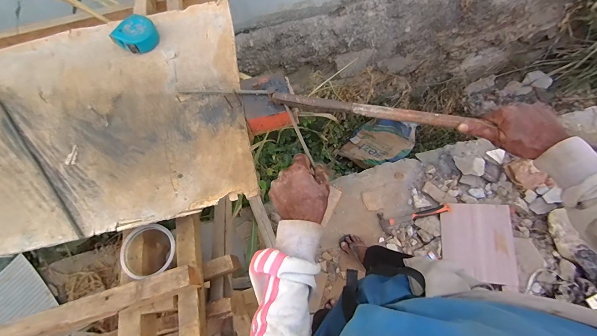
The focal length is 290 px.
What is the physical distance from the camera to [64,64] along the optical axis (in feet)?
2.14

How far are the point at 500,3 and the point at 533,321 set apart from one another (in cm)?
202.4

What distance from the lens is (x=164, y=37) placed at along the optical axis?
2.183 ft

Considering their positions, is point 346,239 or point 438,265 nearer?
point 438,265

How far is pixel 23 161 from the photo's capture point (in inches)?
21.89

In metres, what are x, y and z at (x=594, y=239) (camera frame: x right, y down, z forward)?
(0.412, 0.100, 0.407)

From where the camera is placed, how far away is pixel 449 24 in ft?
5.63

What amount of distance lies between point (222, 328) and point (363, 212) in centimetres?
103.8

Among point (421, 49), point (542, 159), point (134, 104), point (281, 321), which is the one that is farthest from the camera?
point (421, 49)

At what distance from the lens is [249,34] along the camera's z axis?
1.49 meters

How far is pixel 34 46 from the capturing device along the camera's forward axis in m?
0.69

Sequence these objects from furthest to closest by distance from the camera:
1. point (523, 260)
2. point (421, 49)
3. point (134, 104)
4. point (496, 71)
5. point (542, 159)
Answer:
point (496, 71) → point (421, 49) → point (523, 260) → point (134, 104) → point (542, 159)

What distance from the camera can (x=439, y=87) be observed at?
2.11 m

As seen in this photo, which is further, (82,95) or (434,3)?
(434,3)

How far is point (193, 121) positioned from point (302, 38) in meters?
1.16

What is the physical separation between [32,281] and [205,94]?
1618 mm

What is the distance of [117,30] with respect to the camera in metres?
0.63

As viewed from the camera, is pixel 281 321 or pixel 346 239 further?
pixel 346 239

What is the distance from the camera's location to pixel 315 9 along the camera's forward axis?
149.3 cm

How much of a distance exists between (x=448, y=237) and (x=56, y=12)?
1845 mm

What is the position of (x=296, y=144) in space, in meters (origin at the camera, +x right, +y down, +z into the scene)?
(-0.012, -0.171, 2.126)

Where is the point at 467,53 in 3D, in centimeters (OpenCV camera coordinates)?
(112.7, -76.3, 194.8)

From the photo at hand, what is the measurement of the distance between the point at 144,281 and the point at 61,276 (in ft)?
4.64
